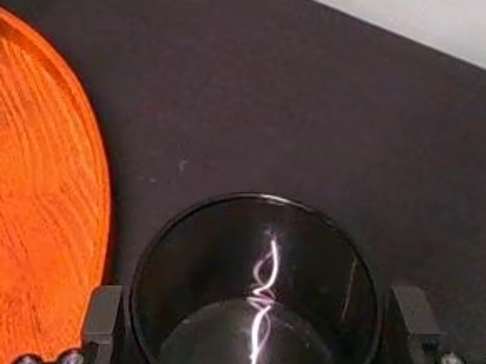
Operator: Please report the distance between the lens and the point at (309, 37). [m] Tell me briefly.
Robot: The range from the camera to the point at (309, 37) is 0.337m.
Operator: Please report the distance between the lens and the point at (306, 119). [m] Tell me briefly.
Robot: The range from the camera to the point at (306, 119) is 0.298m.
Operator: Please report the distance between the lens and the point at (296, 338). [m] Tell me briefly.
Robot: The range from the camera to the point at (296, 338) is 0.220m.
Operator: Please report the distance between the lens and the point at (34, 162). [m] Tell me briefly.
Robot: The range from the camera to the point at (34, 162) is 0.274m.
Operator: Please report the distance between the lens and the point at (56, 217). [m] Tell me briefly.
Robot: The range from the camera to the point at (56, 217) is 0.256m.
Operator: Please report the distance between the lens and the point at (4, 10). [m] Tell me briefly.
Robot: The range from the camera to the point at (4, 10) is 0.319m.
